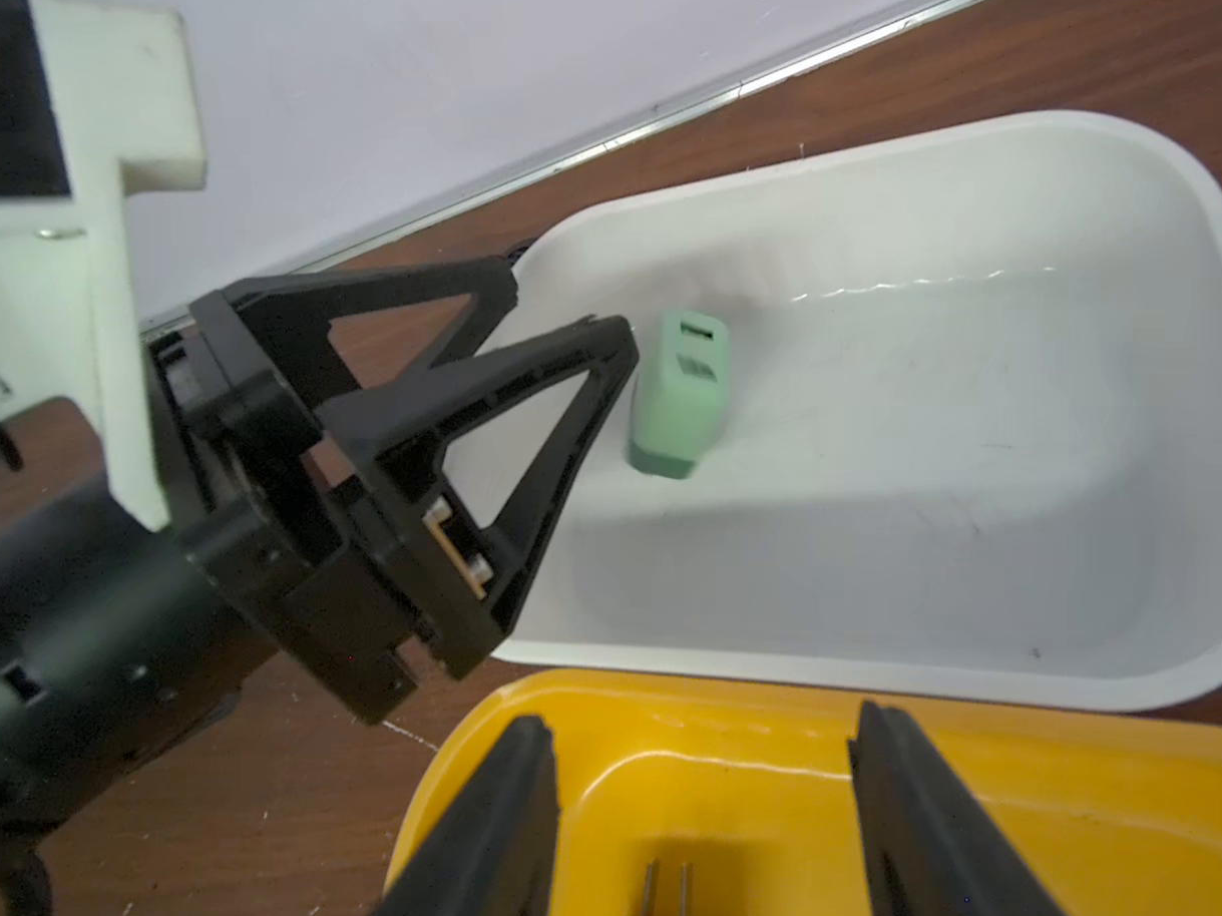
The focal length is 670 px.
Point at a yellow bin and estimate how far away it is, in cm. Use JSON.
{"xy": [1209, 844], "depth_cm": 16.6}
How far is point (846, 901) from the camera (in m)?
0.193
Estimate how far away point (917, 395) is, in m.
0.261
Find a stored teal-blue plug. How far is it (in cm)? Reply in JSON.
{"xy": [682, 393], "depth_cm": 23.9}
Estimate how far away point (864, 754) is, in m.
0.089
